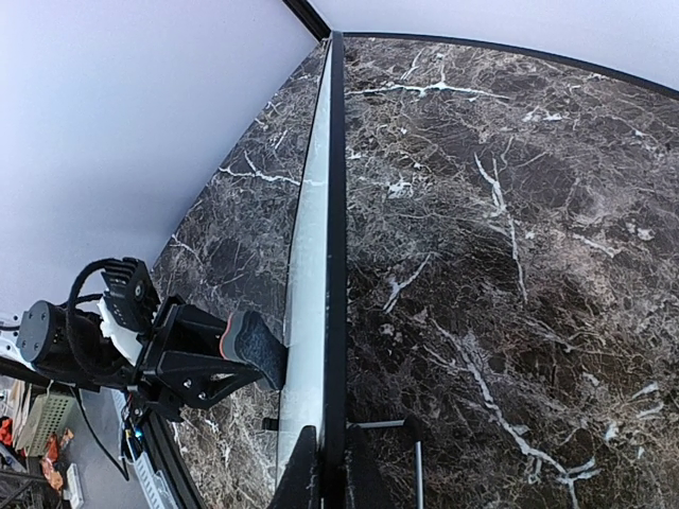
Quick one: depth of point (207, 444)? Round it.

About 41 cm.

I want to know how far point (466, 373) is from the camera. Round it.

About 28 cm.

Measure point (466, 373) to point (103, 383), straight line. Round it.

About 31 cm.

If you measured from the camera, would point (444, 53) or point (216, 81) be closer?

Point (444, 53).

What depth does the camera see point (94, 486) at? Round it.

About 53 cm.

